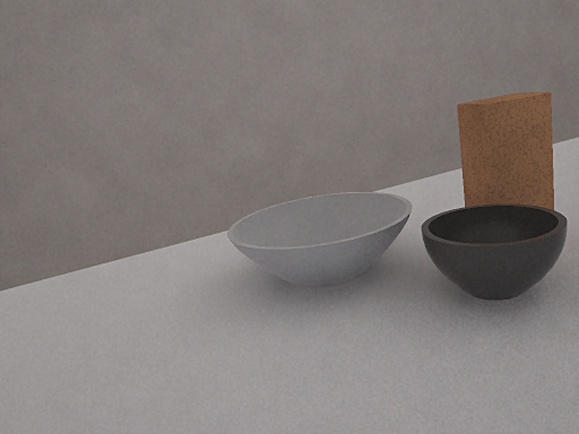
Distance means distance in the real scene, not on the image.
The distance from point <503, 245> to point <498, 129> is 11 centimetres.
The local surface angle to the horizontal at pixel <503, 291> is 49 degrees.
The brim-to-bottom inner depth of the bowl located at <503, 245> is 4 centimetres.
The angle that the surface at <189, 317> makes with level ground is 0 degrees.
